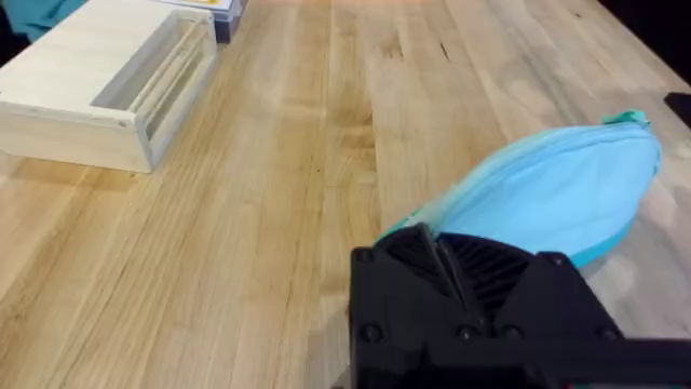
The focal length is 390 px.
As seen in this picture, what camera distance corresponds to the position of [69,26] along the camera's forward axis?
333mm

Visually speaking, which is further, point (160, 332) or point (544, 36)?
point (544, 36)

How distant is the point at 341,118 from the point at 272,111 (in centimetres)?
6.7

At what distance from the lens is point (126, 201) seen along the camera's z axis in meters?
0.29

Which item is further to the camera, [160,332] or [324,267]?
[324,267]

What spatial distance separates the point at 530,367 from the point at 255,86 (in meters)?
0.37

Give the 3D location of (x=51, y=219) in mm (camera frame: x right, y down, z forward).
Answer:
(-198, 14, 268)

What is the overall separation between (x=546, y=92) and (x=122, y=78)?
0.45 metres

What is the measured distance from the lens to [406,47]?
504 millimetres

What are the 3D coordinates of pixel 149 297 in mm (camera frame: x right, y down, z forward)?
(-117, 60, 240)

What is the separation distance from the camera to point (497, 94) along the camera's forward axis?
45.4 cm

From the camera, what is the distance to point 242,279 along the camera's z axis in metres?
0.26

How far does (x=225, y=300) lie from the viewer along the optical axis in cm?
24.6

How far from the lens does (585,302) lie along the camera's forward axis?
11.5 cm

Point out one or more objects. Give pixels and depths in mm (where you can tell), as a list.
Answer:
- light wooden box [109, 86]: 290 mm
- bag [551, 188]

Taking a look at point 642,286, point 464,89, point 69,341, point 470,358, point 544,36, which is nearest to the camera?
point 470,358

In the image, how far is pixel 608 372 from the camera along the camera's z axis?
8.6 centimetres

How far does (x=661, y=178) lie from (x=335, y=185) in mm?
326
